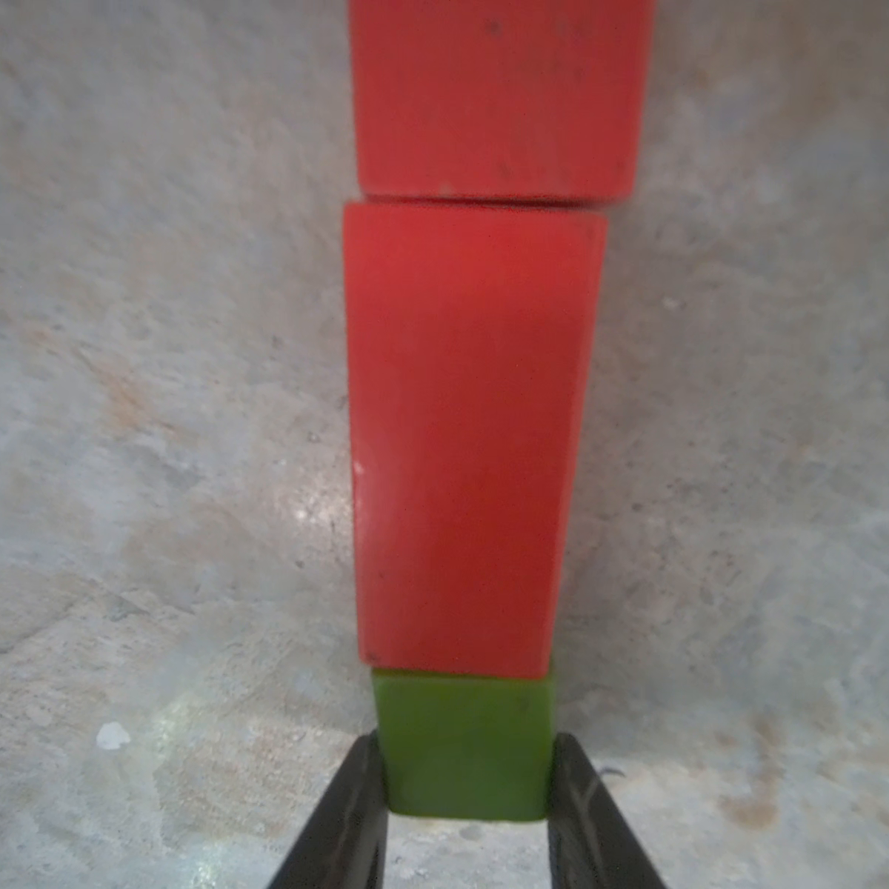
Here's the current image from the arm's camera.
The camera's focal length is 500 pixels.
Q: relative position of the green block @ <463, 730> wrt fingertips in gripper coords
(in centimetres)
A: 0.1 cm left, 1.5 cm up, 0.7 cm back.
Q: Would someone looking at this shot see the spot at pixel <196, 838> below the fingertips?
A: Yes.
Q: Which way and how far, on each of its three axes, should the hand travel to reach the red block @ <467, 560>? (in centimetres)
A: 0.0 cm left, 4.5 cm up, 0.5 cm back.
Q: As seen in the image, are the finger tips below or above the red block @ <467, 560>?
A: Below.
